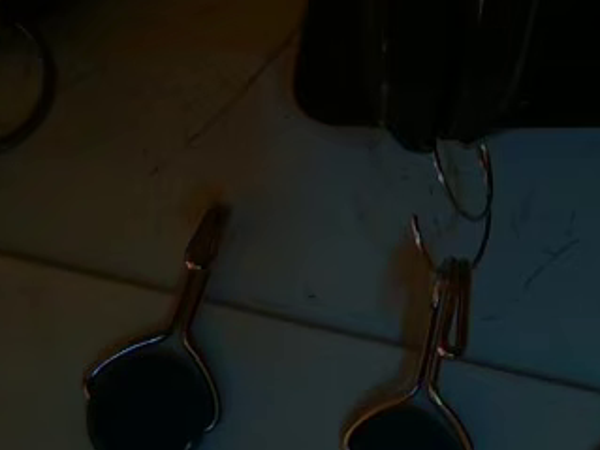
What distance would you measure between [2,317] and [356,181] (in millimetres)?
61

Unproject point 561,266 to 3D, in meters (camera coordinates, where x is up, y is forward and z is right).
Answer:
(-0.007, 0.130, 0.047)

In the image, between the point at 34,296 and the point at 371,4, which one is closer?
the point at 371,4

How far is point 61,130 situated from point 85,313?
31 mm

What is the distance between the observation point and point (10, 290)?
0.396ft

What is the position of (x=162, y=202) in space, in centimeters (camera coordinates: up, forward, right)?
(0.4, 12.6, -2.2)

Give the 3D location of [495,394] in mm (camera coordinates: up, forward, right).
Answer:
(-28, 123, 33)

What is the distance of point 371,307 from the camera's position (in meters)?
0.125

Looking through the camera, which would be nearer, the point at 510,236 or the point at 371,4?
the point at 371,4

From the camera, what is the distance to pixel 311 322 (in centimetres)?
12.4

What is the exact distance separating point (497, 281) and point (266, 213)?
0.042m

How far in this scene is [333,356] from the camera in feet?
0.401

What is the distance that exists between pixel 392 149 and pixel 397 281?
0.94 inches

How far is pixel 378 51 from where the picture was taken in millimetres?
80

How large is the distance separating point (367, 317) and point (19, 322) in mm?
55

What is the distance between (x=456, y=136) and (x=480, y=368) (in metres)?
0.047

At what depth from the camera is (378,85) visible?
85 mm

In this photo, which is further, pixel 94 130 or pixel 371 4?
pixel 94 130

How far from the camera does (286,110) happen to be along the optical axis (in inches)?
5.23

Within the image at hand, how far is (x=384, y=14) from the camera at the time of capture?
74 mm

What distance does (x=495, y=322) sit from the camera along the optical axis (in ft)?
0.414
